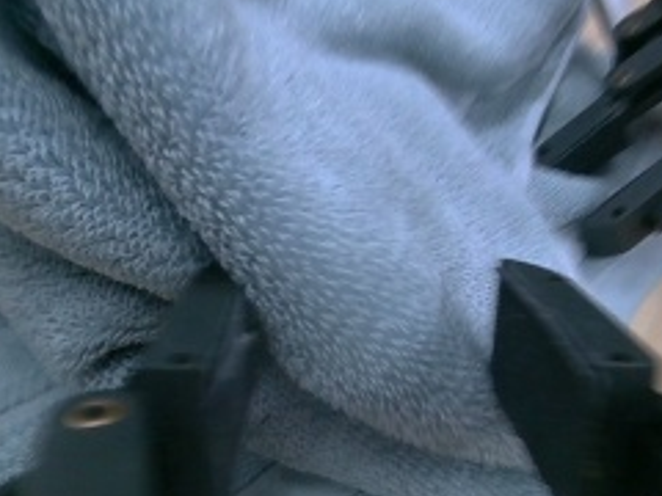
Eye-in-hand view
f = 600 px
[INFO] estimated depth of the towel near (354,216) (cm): 8.9
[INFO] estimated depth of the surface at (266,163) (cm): 8.3
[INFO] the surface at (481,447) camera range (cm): 10.1
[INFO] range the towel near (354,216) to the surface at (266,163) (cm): 1.5
